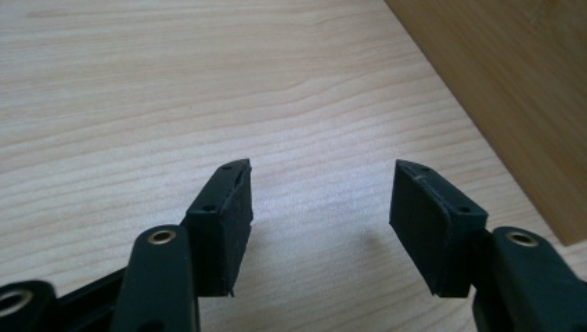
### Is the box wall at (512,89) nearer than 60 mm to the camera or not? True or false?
False

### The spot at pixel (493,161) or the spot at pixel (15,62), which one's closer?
The spot at pixel (493,161)

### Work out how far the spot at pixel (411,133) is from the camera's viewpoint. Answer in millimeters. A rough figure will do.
142 mm

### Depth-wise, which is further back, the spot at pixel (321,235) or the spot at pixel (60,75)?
The spot at pixel (60,75)

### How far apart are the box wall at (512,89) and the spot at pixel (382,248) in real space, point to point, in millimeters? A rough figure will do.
85 mm

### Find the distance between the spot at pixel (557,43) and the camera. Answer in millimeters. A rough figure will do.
102 mm

